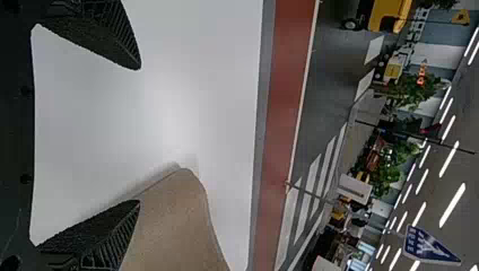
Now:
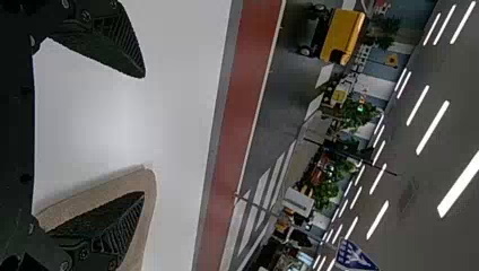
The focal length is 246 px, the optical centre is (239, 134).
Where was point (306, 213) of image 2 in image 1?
[364, 201]
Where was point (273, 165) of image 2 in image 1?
[324, 151]
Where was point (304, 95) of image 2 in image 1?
[351, 75]
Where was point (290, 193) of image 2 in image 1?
[345, 180]
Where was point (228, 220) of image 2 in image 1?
[281, 210]
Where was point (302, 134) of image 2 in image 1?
[353, 117]
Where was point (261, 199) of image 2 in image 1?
[314, 187]
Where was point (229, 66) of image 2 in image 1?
[269, 50]
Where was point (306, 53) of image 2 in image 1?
[352, 26]
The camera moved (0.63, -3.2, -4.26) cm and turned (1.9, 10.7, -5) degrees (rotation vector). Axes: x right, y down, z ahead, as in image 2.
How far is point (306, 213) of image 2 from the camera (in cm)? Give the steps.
In image 1: (364, 201)
Lens distortion: small
Without the rotation = (364, 201) rotated by (-1.9, -10.7, 5) degrees = (306, 213)
Shift in x = 306 - 306 = 0 px, too small to triangulate
Depth by eye: about 755.2 cm
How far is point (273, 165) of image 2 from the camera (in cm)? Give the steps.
In image 1: (324, 151)
Lens distortion: small
Without the rotation = (324, 151) rotated by (-1.9, -10.7, 5) degrees = (273, 163)
Shift in y = 163 - 165 = -2 px, too small to triangulate
Depth by eye: about 552.7 cm
